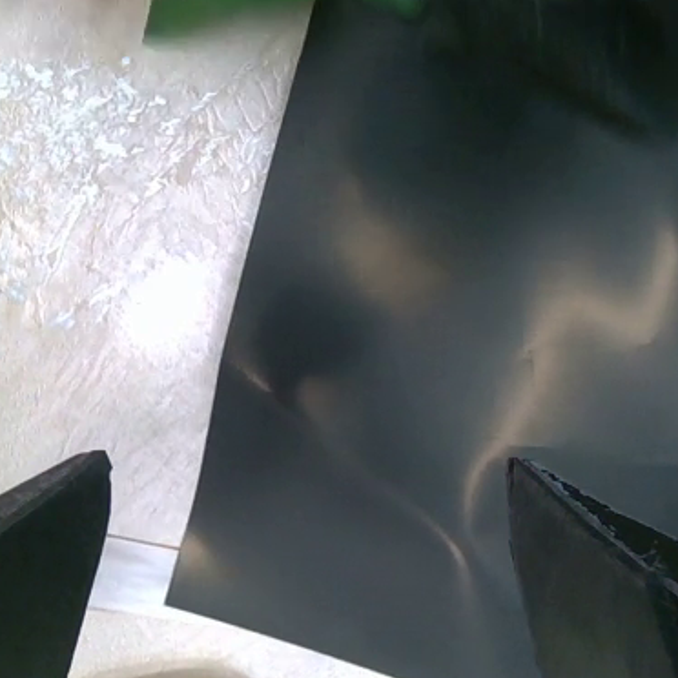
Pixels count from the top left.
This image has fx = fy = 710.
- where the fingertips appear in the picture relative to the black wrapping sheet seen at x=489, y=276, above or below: below
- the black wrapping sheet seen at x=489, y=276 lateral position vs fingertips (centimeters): 5.8 right
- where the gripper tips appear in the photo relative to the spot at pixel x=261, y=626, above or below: above
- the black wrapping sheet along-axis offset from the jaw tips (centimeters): 10.0
